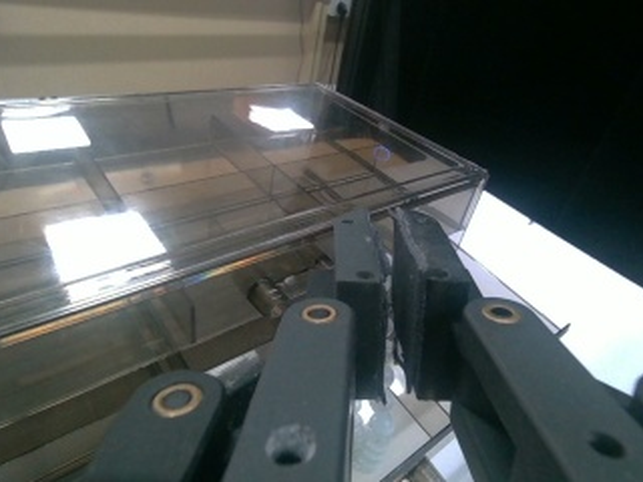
**Can you tell how far point column 573, row 139 is from the camera? (Unit: inches)**
37.4

**Give the depth of point column 9, row 354 relative to the camera. (Unit: inches)**
4.0

**Ranking point column 491, row 91 and point column 629, row 268 by distance from the camera, which comes out farther?**
point column 491, row 91

**Could you check which is nearer to the camera, point column 455, row 139 or point column 559, row 133?**
point column 559, row 133

**Let me know the depth of point column 517, row 67. (Unit: inches)**
39.6

**Straight-line distance, point column 559, row 133 to point column 517, row 67? (Unit: inches)**
7.3

**Say how far point column 455, row 139 is from point column 9, row 354. (Unit: inches)**
48.4

